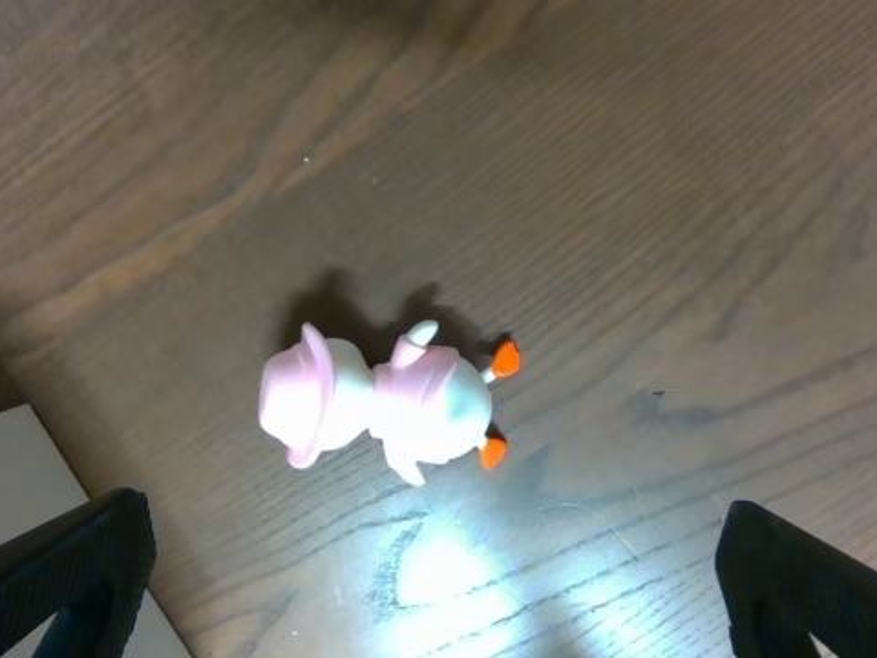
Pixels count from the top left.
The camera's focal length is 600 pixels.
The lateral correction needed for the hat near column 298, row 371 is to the left.
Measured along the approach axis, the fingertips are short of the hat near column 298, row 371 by 6.1 inches.
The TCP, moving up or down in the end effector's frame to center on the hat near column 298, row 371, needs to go 2.1 inches down.
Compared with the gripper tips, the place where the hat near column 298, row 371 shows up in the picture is higher.
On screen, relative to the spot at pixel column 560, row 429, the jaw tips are lower.
